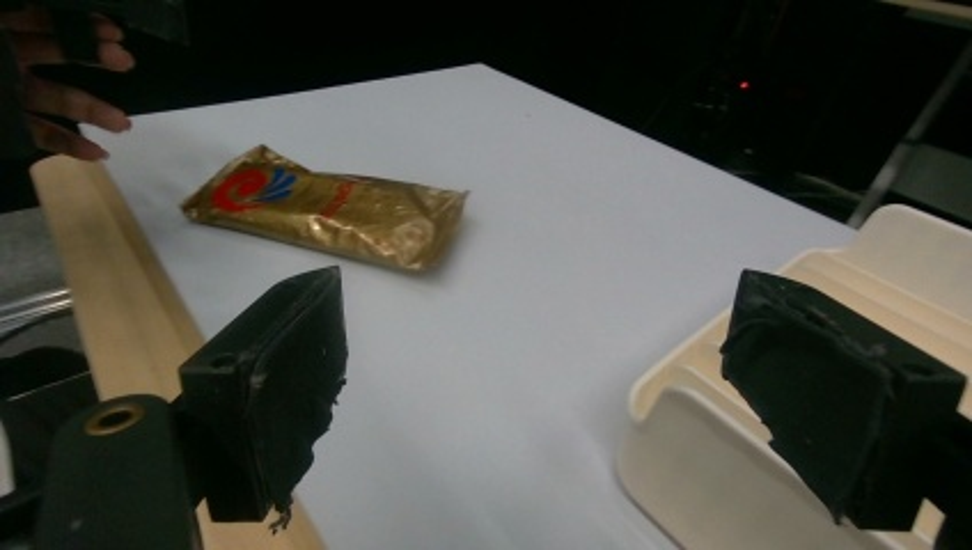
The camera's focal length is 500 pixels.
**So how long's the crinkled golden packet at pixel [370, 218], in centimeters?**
19.3 cm

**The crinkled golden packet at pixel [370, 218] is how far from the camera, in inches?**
13.8 in

